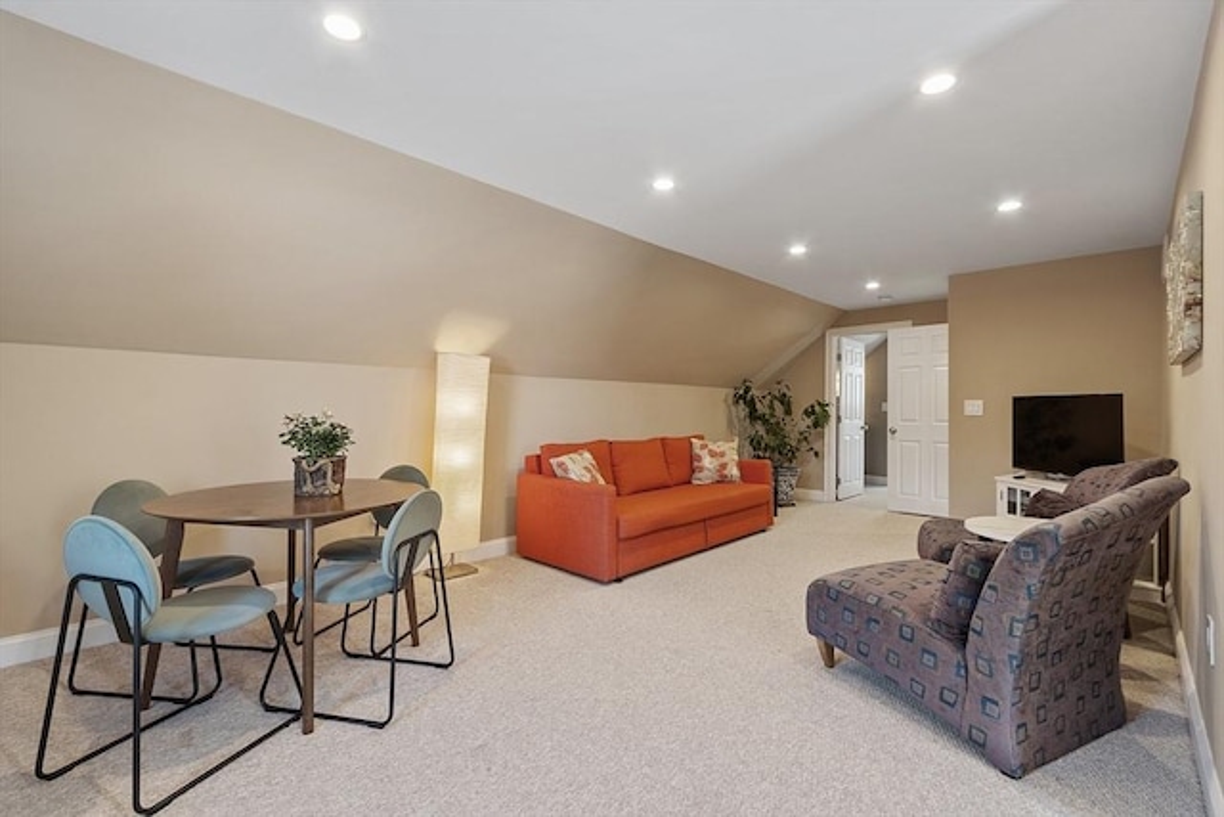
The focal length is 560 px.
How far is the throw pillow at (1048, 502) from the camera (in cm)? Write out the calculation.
Opposite edges: (1027, 501), (1076, 508)
Physical size ≈ 29.1 cm
Size in the image = √((1076 - 1027)² + (508 - 501)²) = 49 px
Distance = focal length × physical size / size in the image = 560 × 29.1 / 49 = 332.6 cm
